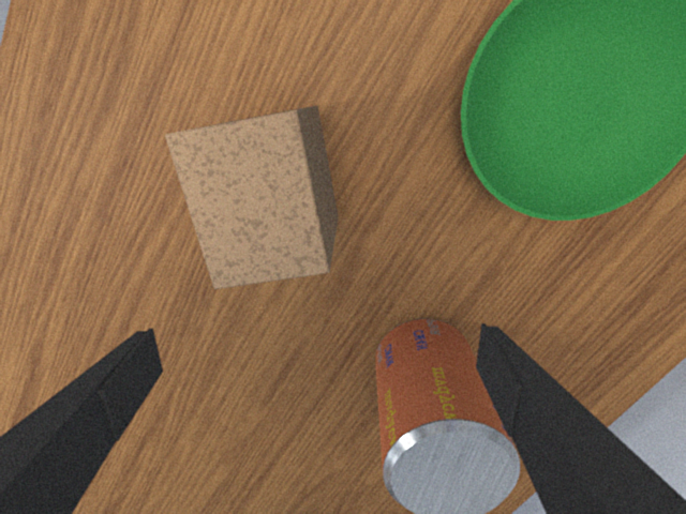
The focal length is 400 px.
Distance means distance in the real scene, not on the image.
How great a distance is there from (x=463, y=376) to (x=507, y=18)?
19.9 cm

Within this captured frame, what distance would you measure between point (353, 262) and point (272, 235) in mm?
115

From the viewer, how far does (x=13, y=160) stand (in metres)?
0.272

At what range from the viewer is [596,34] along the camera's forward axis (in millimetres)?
229

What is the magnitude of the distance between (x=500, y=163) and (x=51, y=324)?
0.354m

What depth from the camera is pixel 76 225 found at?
0.288 m

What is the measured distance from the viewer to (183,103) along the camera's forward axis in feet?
0.835

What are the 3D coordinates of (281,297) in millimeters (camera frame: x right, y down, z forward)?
(-46, 30, 303)

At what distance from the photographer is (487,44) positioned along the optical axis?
8.42 inches

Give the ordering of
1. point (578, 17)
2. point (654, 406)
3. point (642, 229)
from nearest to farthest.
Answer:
point (578, 17) → point (642, 229) → point (654, 406)

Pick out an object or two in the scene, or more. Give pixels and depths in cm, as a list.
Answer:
- bowl [577, 104]: 24.3 cm
- box [259, 196]: 17.8 cm
- can [440, 424]: 20.7 cm

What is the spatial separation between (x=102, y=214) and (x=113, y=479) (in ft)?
0.867

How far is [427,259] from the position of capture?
0.946ft

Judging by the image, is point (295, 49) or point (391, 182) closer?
point (295, 49)

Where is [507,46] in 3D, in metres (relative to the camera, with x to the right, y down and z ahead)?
(0.093, -0.118, 0.227)

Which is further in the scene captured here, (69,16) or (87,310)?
(87,310)

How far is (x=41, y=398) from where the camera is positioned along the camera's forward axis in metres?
0.348

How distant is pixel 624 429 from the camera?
1.670 ft
